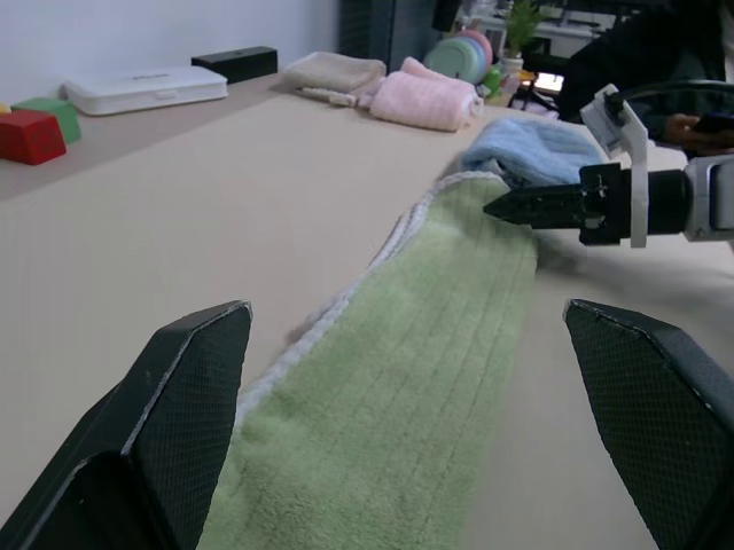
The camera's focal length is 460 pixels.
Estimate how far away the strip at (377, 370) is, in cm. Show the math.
Real size ~ 11.0 cm
Edges: (291, 345), (497, 406)
Apparent size = sqrt((497 - 291)**2 + (406 - 345)**2) = 215 px
Distance = focal length * real size / apparent size = 460 * 11.0 / 215 = 23.5 cm
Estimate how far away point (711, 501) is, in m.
0.060
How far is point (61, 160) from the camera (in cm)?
44.4
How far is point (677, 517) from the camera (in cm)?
6.6
